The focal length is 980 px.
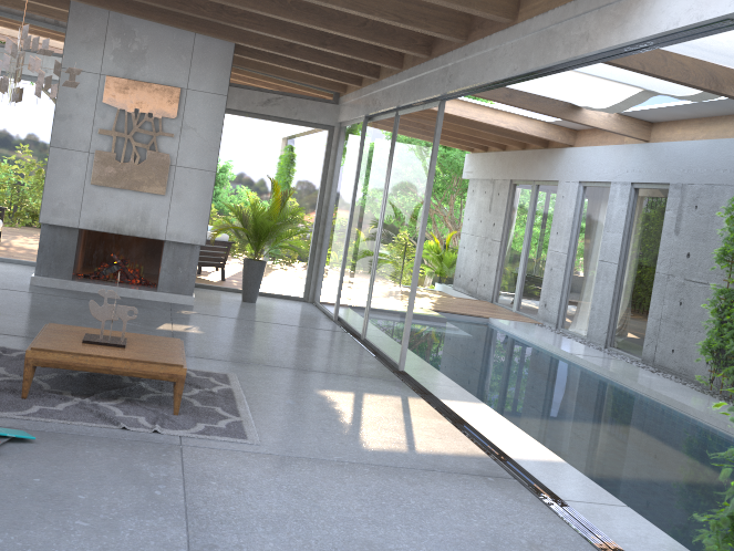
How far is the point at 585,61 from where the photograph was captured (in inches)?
249

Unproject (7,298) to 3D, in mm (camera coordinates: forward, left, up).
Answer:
(10587, 3912, -247)

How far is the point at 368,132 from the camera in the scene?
42.6 feet

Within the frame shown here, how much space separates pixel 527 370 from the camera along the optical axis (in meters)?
11.8

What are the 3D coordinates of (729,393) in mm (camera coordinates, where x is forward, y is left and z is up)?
(11135, -4030, -1308)

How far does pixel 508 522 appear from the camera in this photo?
5.46 metres

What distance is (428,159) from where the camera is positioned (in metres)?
9.84

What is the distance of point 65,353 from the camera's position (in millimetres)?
6429

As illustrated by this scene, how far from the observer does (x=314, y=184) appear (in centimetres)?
1470

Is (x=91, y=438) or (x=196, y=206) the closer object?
(x=91, y=438)

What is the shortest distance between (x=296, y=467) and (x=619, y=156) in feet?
34.3

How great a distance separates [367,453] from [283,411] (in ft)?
3.42

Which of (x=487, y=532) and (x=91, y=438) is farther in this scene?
(x=91, y=438)

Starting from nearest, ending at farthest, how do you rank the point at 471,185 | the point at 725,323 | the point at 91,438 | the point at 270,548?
the point at 270,548 < the point at 91,438 < the point at 725,323 < the point at 471,185

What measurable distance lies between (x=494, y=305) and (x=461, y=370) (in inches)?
320

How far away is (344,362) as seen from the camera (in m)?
9.89

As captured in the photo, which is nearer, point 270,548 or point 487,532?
point 270,548

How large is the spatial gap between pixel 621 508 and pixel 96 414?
3328 mm

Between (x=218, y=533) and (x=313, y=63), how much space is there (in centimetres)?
823

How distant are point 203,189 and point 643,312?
20.7 feet

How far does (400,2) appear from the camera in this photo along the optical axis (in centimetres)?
836

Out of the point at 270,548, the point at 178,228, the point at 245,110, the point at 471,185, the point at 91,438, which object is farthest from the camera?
the point at 471,185

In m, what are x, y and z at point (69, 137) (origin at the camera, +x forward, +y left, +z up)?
(11.85, 3.64, 1.68)
